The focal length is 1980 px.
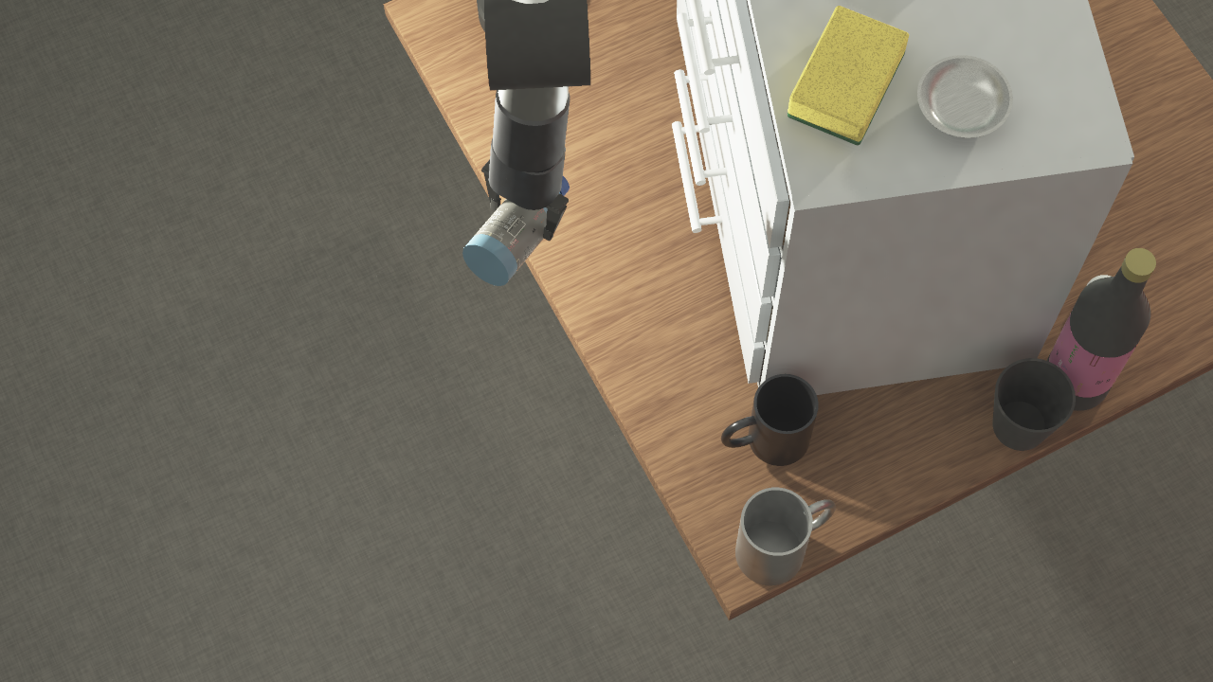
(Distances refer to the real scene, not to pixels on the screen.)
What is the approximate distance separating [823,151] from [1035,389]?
1.680 ft

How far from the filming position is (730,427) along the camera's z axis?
2.107 meters

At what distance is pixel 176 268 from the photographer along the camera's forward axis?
3.257 meters

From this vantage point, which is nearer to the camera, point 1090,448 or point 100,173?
point 1090,448

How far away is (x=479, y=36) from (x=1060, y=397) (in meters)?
0.819

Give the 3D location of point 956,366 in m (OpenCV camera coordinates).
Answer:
(0.388, 0.028, 2.191)

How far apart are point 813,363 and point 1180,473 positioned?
1209 millimetres

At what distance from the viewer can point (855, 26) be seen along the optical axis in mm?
1816

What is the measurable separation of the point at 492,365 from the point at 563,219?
91.4 centimetres

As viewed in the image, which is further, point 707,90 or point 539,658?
point 539,658

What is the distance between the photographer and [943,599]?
3.023 metres

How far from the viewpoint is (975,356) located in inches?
85.59

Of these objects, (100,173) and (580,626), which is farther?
(100,173)

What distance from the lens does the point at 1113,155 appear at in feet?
5.900

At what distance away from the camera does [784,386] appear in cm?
213.6

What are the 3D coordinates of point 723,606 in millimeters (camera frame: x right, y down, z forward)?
(126, 286, 2126)

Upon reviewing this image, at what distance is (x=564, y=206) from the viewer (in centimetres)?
183.2
